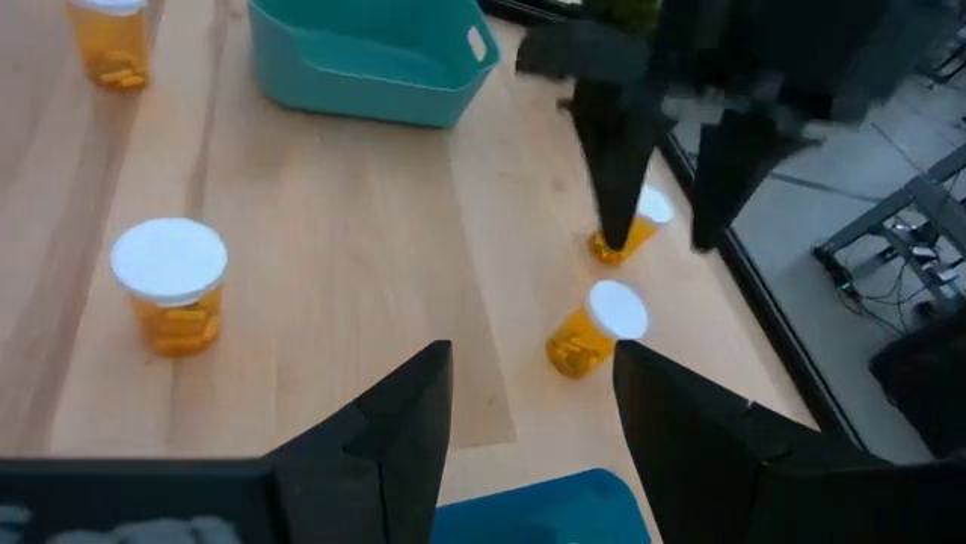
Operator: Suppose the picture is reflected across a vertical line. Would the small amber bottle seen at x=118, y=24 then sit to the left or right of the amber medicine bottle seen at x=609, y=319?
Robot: right
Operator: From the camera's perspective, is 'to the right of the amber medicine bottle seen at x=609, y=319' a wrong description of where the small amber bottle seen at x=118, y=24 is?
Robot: yes
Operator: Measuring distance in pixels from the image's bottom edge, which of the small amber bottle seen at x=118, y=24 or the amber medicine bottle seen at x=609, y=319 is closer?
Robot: the amber medicine bottle
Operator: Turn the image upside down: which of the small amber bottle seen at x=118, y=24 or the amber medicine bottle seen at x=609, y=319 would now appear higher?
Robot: the amber medicine bottle
